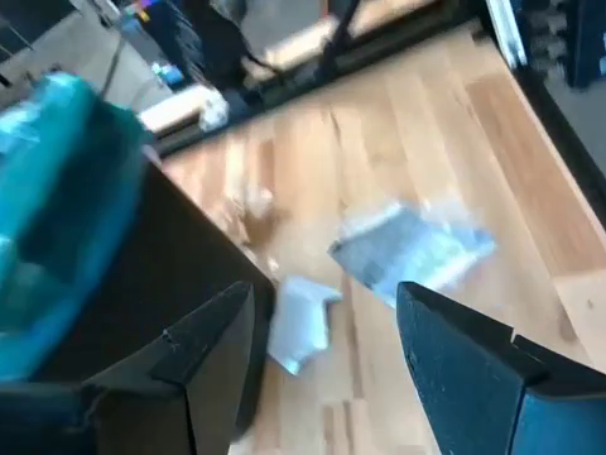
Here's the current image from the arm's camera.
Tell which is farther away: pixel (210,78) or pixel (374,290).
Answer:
Pixel (210,78)
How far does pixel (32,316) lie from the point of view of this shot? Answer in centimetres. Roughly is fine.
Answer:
20 centimeters
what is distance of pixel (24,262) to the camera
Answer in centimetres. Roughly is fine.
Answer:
20 centimeters
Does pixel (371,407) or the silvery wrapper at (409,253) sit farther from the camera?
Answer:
The silvery wrapper at (409,253)
